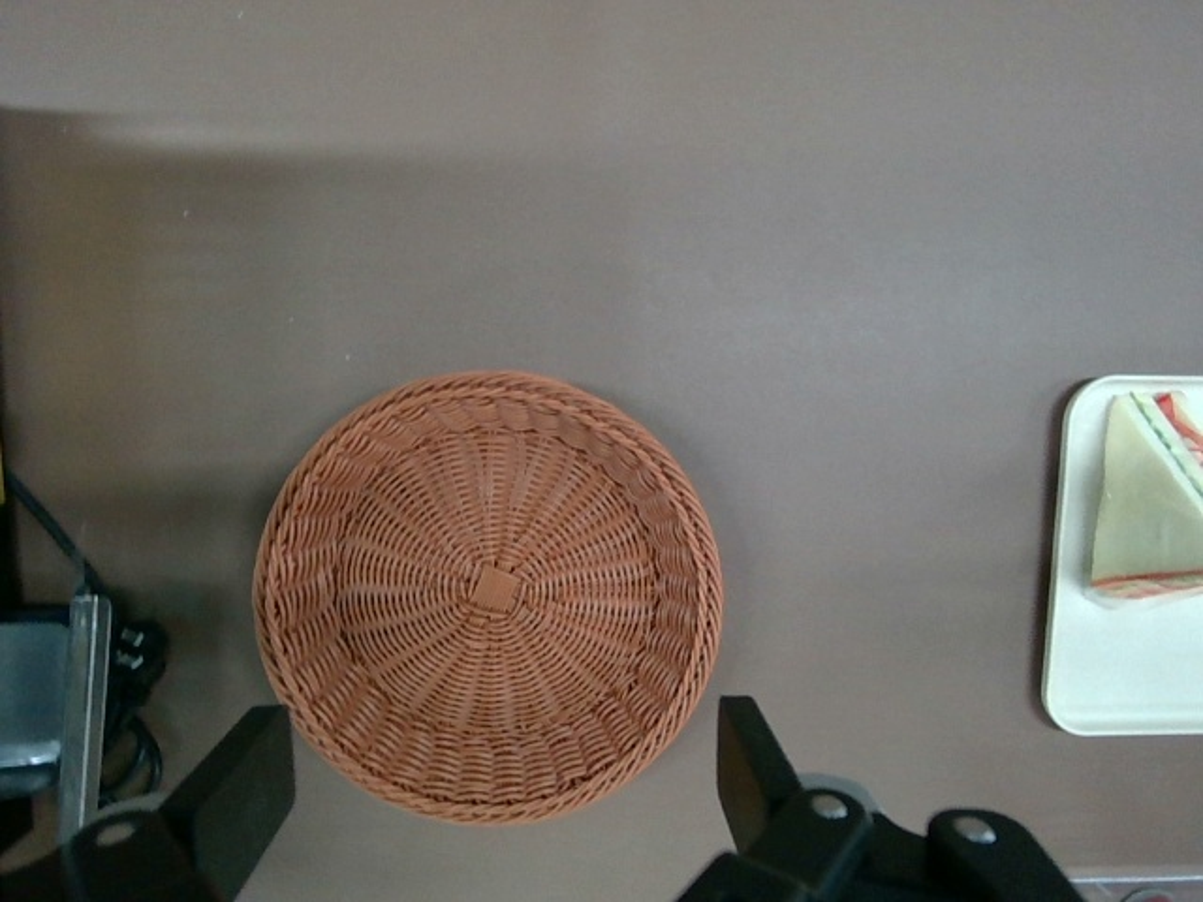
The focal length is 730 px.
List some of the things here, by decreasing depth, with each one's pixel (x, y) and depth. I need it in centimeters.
- white rectangular plate: [1136, 669]; 54.1 cm
- sandwich: [1149, 525]; 52.0 cm
- round wicker basket: [480, 596]; 49.6 cm

